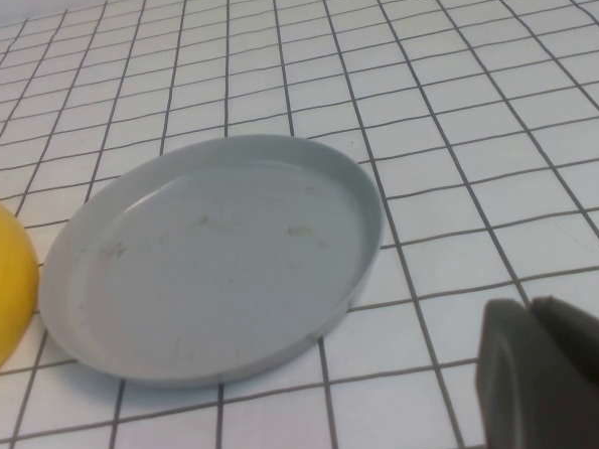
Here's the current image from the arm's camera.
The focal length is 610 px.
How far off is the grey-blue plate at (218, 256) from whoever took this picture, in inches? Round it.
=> about 14 in
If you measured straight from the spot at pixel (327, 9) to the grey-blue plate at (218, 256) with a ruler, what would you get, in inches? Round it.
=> about 14 in
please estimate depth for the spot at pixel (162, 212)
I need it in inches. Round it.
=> about 15 in
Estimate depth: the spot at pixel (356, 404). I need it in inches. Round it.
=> about 10 in
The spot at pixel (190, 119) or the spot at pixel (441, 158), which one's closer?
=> the spot at pixel (441, 158)
